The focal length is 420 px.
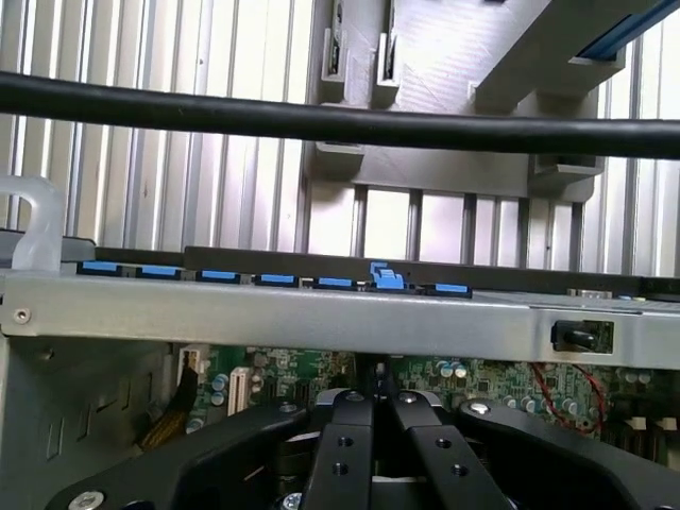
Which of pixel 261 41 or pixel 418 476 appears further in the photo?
pixel 261 41

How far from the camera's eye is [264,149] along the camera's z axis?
0.966 ft

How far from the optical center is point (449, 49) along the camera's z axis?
0.969 feet

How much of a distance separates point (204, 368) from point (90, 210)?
0.137 m

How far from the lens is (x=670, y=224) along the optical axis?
30.7 cm

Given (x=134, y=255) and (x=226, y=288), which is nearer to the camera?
(x=226, y=288)

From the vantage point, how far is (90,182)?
0.288 metres

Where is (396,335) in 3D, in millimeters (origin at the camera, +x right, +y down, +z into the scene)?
(17, 22, 123)

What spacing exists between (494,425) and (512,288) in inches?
7.79

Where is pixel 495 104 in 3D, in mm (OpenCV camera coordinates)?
(110, -109, 293)

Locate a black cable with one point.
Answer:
(318, 121)

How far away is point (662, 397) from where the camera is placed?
0.278m

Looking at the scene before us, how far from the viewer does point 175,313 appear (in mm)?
120

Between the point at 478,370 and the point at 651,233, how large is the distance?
17.0 cm

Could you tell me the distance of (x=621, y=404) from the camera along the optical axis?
27.4 cm

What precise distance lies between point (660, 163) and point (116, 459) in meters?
0.400

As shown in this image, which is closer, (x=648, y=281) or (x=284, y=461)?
(x=284, y=461)

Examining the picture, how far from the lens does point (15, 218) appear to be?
28.2 centimetres
